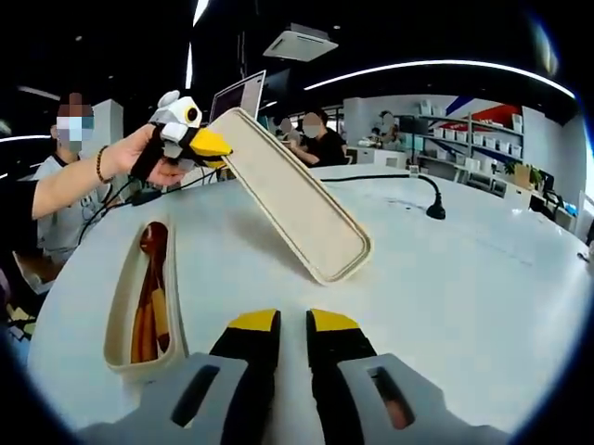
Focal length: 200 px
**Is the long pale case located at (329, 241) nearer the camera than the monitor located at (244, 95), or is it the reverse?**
the long pale case

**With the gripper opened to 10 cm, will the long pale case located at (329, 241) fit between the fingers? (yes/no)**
yes

